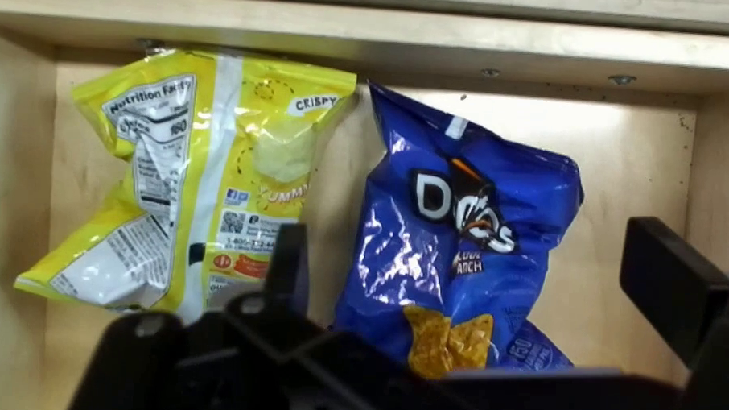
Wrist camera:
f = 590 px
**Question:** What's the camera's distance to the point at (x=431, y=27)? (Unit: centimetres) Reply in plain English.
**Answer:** It's 22.8 centimeters away.

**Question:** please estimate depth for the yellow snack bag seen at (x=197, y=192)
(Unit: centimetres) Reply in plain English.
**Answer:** Roughly 25.8 centimeters.

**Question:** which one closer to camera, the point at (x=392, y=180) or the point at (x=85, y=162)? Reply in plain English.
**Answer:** I'd say the point at (x=392, y=180).

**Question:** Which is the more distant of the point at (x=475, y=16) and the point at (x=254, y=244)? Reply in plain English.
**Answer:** The more distant is the point at (x=254, y=244).

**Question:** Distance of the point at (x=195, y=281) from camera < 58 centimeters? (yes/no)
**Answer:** yes

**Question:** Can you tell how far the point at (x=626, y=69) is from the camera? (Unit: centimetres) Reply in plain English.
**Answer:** 25.2 centimeters, roughly.

